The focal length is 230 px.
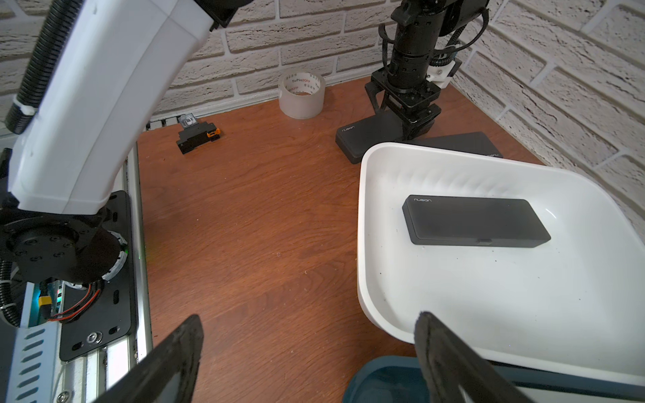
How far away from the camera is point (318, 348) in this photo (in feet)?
0.87

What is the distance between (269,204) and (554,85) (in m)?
0.56

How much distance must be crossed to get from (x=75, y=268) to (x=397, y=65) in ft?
1.50

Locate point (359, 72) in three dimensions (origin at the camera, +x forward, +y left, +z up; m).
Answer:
(0.640, -0.137, 0.331)

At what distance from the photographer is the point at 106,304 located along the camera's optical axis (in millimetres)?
266

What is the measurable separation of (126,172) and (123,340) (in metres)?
0.24

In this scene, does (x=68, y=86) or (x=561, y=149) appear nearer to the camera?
(x=68, y=86)

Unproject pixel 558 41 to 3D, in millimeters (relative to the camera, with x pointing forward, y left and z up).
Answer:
(400, -439, 258)

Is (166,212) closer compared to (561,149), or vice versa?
(166,212)

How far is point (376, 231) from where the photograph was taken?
1.105 feet

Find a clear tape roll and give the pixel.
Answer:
(301,94)

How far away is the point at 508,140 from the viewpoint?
460 mm

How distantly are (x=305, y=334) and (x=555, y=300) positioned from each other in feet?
1.10

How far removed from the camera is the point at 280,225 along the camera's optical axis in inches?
13.58

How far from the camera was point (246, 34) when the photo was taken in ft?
1.50

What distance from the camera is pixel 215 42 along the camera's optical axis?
1.462ft

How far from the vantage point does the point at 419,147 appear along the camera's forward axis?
1.127 ft

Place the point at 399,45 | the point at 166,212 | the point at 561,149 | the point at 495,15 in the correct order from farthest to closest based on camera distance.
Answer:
the point at 495,15
the point at 561,149
the point at 166,212
the point at 399,45
